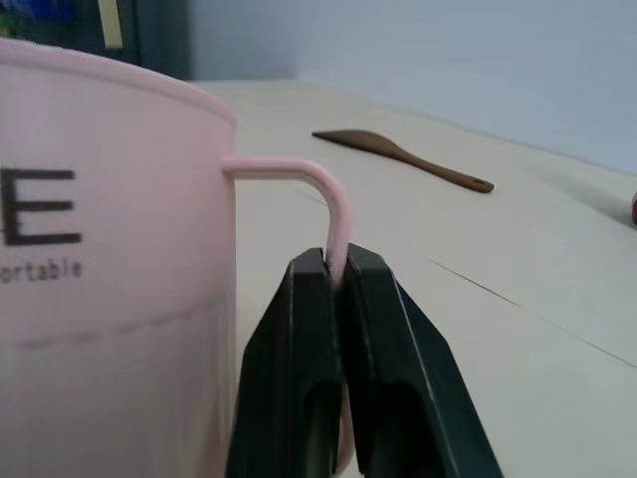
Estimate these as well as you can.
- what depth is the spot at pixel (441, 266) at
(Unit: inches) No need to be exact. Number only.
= 10
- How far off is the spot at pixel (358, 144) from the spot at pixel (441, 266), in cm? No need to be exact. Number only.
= 23
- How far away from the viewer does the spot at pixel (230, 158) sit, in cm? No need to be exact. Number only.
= 9
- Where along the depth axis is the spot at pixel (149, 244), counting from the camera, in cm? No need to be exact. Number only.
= 7
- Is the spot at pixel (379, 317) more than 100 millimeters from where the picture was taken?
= no
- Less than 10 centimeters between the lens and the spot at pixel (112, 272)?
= yes
